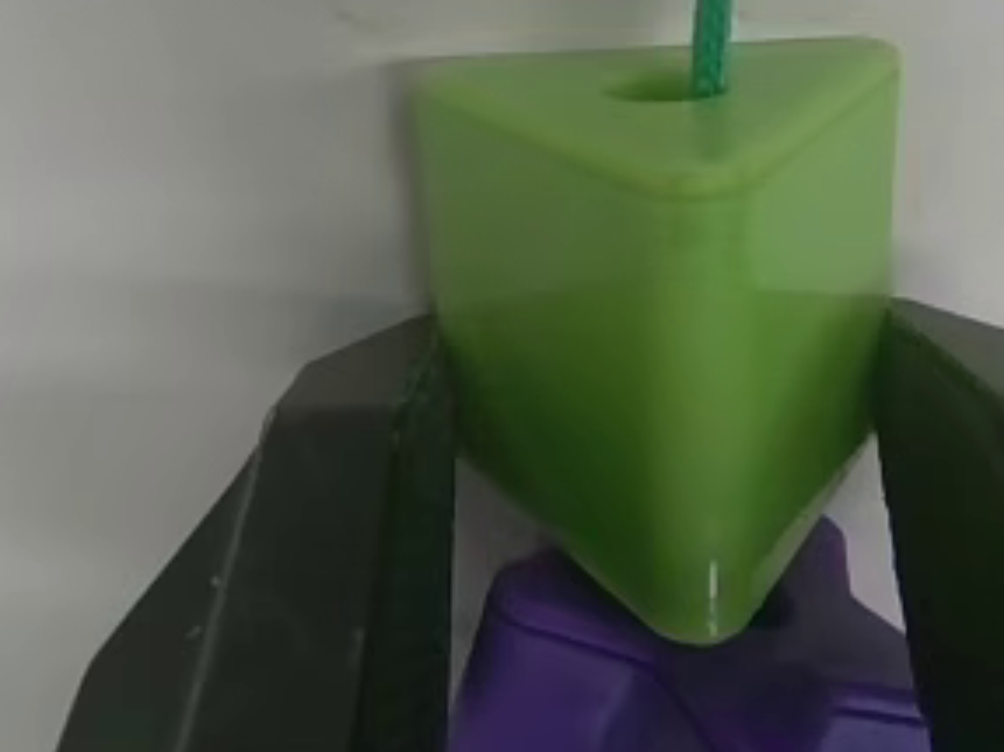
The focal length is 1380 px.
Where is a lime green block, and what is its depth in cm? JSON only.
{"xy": [662, 267], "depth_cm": 7.6}
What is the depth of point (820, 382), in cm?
8.9
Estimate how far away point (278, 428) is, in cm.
7.5
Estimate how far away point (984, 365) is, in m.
0.082
